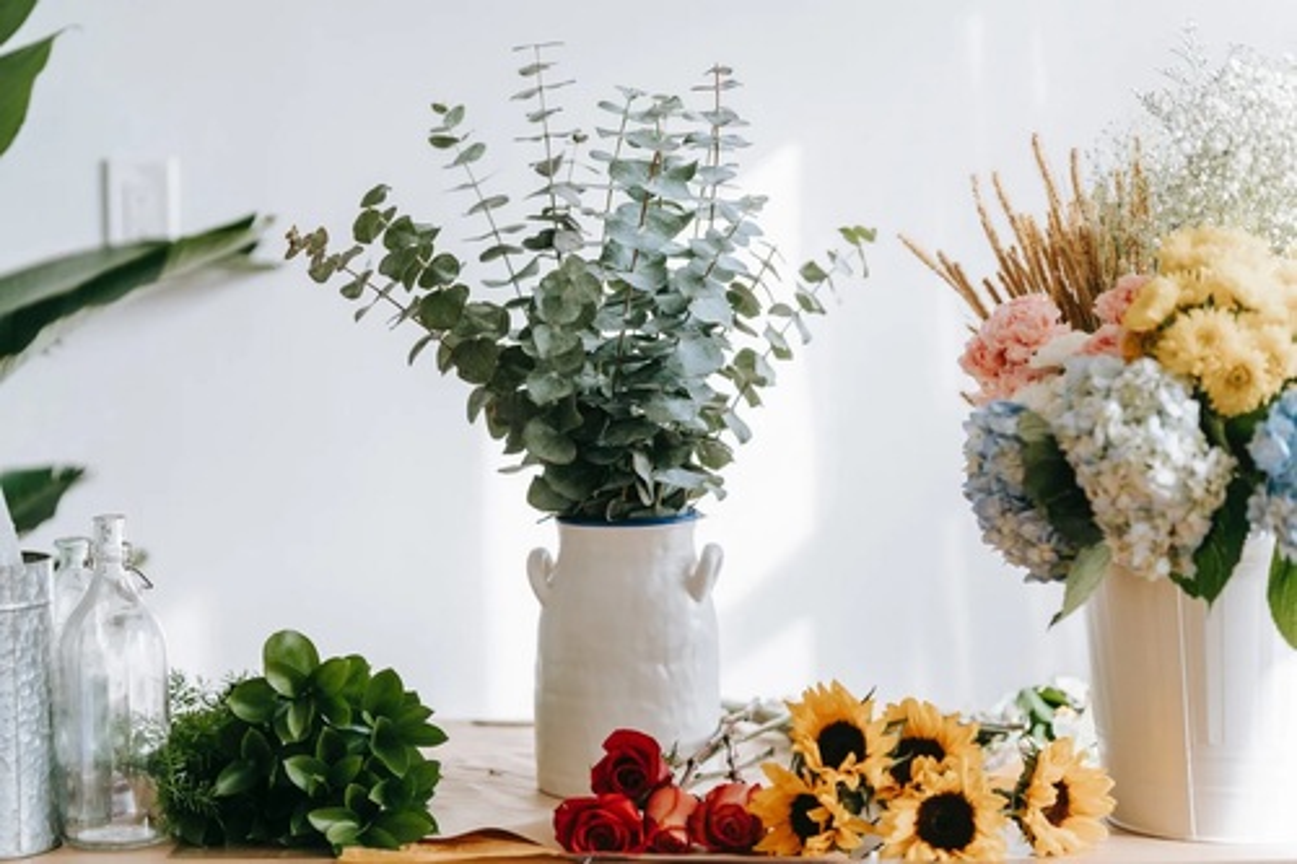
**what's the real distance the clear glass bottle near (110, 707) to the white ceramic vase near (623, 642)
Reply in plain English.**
About 0.42 m, straight-line.

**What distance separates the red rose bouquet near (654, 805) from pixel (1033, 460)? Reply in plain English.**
Around 0.39 m.

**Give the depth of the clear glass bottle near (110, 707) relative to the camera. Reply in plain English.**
About 2.12 m.

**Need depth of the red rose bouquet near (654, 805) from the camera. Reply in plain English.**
About 2.10 m from the camera.

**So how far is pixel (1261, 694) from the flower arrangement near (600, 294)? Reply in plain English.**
Around 0.61 m, point to point.

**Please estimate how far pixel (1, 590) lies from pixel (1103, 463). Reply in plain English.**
Best guess: 0.84 m.

